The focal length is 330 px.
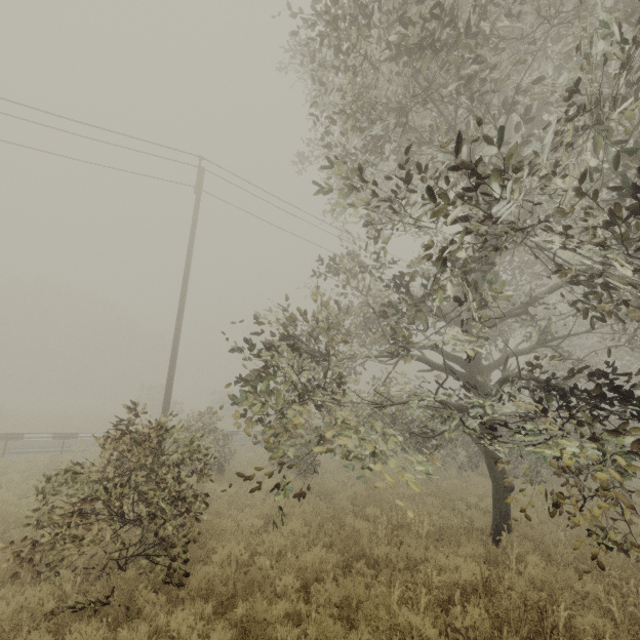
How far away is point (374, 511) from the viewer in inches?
341

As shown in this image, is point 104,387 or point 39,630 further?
point 104,387

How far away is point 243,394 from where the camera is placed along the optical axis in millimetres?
5851

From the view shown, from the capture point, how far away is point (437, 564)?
6176 mm

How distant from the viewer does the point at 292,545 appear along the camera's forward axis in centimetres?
671

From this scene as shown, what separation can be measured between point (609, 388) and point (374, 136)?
18.0ft

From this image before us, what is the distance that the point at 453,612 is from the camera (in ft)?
16.6

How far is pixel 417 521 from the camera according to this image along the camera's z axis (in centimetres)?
779

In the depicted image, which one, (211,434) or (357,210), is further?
(211,434)

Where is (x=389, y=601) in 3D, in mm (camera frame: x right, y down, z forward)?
(1052, 4282, 4956)

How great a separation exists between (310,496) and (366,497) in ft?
6.41

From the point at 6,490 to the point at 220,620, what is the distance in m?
8.66

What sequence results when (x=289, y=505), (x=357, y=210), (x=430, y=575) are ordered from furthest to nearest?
(x=289, y=505) → (x=430, y=575) → (x=357, y=210)

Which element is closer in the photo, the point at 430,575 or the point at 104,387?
the point at 430,575

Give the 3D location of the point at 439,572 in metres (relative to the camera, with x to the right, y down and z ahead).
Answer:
(2.24, 4.76, 6.13)

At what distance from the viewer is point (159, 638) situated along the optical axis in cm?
438

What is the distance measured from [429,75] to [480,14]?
3.28ft

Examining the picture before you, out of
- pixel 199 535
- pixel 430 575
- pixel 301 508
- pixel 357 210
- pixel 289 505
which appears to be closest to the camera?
pixel 357 210

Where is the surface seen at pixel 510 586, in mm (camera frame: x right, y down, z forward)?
(3457, 4841, 5921)

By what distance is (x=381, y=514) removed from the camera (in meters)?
9.15
